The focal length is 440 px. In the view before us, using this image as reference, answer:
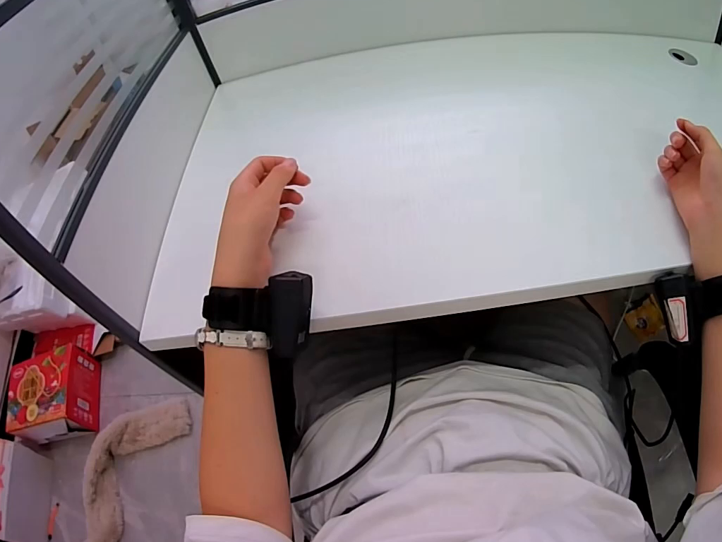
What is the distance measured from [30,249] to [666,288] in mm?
569

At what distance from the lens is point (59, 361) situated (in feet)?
3.952

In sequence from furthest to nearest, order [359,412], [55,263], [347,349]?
[347,349]
[359,412]
[55,263]

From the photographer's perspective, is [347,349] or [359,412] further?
[347,349]

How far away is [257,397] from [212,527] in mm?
119

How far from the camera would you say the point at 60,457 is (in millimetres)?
1231

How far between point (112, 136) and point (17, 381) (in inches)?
55.83

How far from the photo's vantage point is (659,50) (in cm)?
58.4

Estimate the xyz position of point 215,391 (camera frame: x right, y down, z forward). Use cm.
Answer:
(-12.4, 9.9, 34.2)

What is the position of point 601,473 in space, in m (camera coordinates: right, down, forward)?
(0.229, 0.193, 0.337)

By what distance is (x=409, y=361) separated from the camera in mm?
492

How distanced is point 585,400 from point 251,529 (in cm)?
35.9

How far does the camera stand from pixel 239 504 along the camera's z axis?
31.6 cm

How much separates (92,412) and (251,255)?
4.256 feet

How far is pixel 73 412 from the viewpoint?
1.132 meters

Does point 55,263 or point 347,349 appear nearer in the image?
point 55,263

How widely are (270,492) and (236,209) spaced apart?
251 millimetres

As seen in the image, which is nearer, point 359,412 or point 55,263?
point 55,263

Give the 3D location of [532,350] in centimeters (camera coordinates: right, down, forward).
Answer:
(20.1, 9.2, 47.7)

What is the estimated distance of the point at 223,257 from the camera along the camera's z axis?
0.367m

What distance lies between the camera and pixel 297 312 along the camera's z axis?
1.166 ft

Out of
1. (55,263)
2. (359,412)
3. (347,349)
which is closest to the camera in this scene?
(55,263)

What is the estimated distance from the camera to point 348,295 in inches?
31.88
